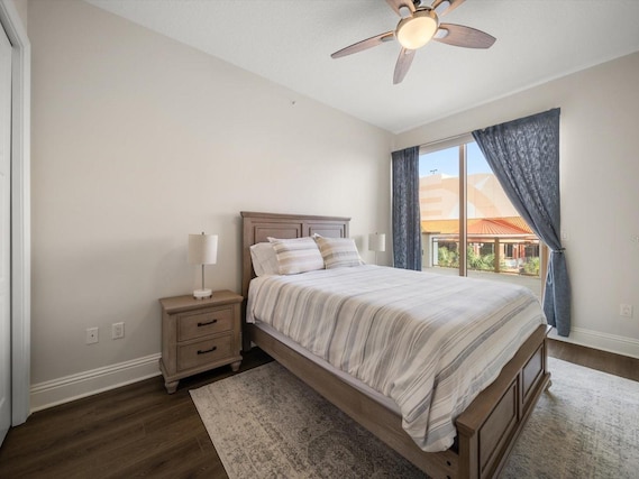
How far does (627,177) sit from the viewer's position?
249 centimetres

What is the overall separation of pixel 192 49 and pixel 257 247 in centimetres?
191

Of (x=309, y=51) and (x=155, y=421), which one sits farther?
(x=309, y=51)

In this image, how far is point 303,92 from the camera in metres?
3.12

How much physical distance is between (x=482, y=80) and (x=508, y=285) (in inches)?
91.6

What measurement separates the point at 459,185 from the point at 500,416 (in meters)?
3.21

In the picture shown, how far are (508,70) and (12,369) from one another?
4701mm

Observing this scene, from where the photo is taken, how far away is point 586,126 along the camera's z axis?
2.69 m

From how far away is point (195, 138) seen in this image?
232 cm

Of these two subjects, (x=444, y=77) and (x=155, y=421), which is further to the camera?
(x=444, y=77)

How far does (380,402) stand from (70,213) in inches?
91.8

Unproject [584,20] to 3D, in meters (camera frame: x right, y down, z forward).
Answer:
(2.08, -1.73, 2.07)

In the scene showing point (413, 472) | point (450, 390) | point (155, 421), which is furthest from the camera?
point (155, 421)

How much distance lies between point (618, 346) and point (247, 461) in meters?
3.47

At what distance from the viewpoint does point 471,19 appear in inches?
80.7

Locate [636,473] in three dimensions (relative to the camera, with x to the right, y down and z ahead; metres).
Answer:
(1.52, 1.12, 1.26)

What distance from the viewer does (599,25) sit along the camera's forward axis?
212 centimetres

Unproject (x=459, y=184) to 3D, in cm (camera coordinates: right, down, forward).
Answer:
(201, -80, 374)

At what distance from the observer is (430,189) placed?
4062mm

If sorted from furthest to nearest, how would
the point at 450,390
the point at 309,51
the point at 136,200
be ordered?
the point at 309,51
the point at 136,200
the point at 450,390

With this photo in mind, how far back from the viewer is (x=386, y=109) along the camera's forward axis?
11.7 ft

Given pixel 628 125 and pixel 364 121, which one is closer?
pixel 628 125

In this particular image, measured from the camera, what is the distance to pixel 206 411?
165cm
